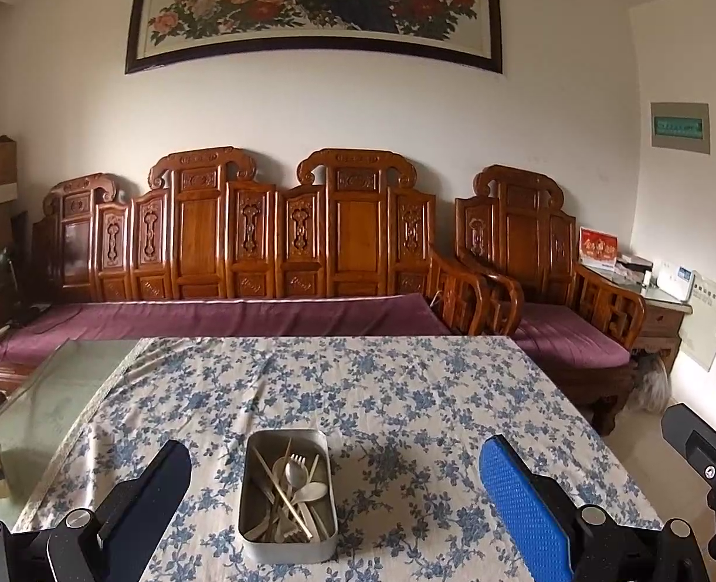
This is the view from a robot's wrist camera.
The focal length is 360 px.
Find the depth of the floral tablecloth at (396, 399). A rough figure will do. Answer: About 69 centimeters from the camera.
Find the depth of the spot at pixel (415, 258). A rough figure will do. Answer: About 158 centimeters from the camera.
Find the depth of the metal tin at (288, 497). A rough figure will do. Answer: About 43 centimeters from the camera.
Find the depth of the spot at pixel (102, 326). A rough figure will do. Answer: About 117 centimeters from the camera.
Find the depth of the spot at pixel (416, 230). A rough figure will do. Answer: About 157 centimeters from the camera.
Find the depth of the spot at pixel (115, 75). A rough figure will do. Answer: About 125 centimeters from the camera.
